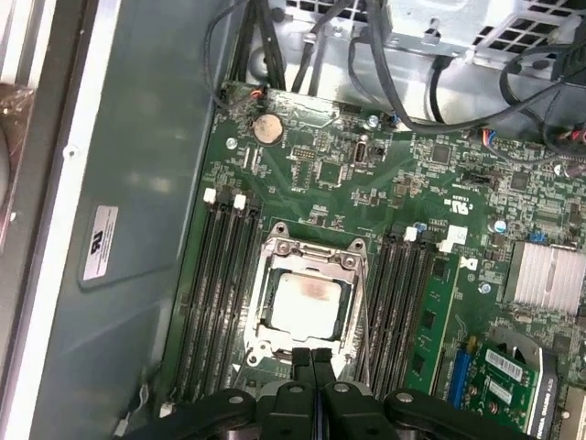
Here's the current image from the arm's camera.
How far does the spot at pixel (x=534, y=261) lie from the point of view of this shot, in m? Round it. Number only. 0.24
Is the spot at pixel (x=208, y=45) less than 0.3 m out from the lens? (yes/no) Yes
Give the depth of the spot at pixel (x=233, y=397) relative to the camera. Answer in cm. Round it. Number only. 11
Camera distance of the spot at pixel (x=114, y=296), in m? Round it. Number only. 0.17
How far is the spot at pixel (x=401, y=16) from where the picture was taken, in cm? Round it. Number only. 17
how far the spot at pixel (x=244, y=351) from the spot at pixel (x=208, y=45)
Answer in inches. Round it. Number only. 8
